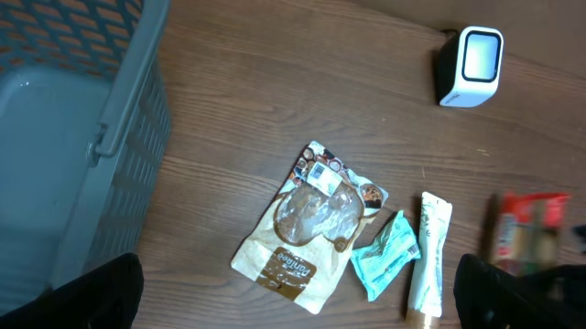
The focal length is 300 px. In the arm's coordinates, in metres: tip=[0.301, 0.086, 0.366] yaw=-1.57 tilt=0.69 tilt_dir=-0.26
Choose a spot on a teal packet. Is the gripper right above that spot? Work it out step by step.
Teal packet: pixel (379, 260)
Spot straight below the gripper: (242, 237)
Offset right in the picture: about 0.209 m
Offset up in the picture: about -0.033 m
Picture right, in the arm's axes = (cos(yaw), sin(yaw)) = (cos(-1.57), sin(-1.57)) = (0.001, -1.000)
Picture up, in the arm's axes = (-sin(yaw), cos(yaw)) = (1.000, 0.001)
Move = offset right * picture right + offset up * picture up = 0.209 * (0.001, -1.000) + (-0.033) * (1.000, 0.001) = (-0.033, -0.209) m
Goal = tip + move = (0.301, 0.086) + (-0.033, -0.209) = (0.268, -0.123) m
Length of the move = sqrt((-0.033)^2 + (-0.209)^2) = 0.212 m
Lined up (within 0.02 m)? 0.212 >= 0.02, so no
